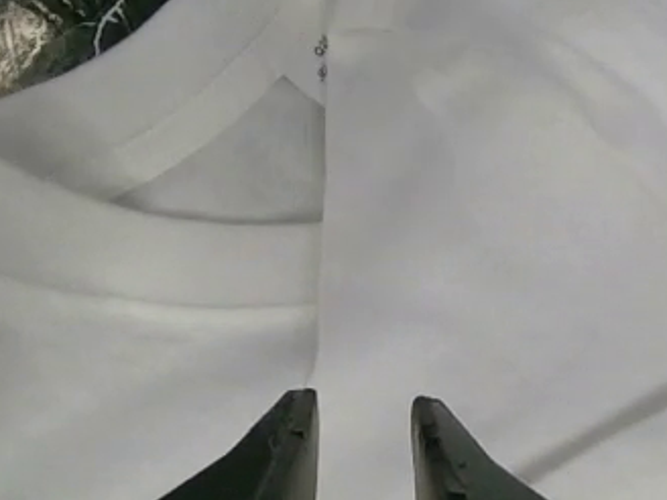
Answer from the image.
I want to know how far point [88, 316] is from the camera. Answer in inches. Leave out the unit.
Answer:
7.8
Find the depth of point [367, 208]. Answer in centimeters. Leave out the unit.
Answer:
20.3
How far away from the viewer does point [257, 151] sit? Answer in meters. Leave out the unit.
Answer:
0.197
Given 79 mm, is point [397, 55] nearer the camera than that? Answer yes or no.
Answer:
no
